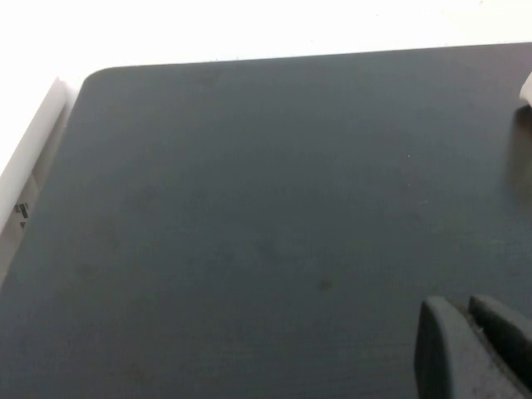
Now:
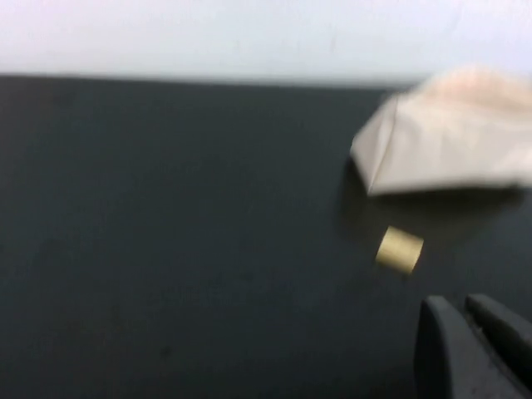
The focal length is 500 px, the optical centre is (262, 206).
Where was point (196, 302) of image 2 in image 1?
[350, 232]
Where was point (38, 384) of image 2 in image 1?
[184, 299]
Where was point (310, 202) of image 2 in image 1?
[475, 143]
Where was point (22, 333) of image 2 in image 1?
[167, 255]
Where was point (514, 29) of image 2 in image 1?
out of view
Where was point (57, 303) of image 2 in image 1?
[203, 230]
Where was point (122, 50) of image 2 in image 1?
[260, 32]
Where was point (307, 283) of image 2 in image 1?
[485, 215]
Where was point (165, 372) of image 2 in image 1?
[321, 294]
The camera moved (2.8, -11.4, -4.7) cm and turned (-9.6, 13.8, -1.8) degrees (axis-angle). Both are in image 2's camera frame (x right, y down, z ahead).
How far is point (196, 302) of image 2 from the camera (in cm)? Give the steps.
In image 1: (350, 232)
Lens distortion: small
With the camera's turn undone = (350, 232) rotated by (9.6, -13.8, 1.8) degrees = (229, 149)
Disparity in y = 149 - 302 = -153 px
Pixels from centre = 149 - 206 = -57 px
Depth = (focal length * move down - pixels from centre * move ahead) / disparity = (500 * (-11.4) - (-57) * (-4.7)) / (-153) = (-5700 - 267.9) / (-153) = -5967.9 / (-153) = 39.0 cm
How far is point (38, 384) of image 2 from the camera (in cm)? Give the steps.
In image 1: (184, 299)
Lens distortion: small
With the camera's turn undone = (184, 299) rotated by (9.6, -13.8, 1.8) degrees = (54, 213)
Disparity in y = 213 - 384 = -171 px
Pixels from centre = 213 - 206 = 7 px
Depth = (focal length * move down - pixels from centre * move ahead) / disparity = (500 * (-11.4) - 7 * (-4.7)) / (-171) = (-5700 - (-32.9)) / (-171) = -5667.1 / (-171) = 33.1 cm
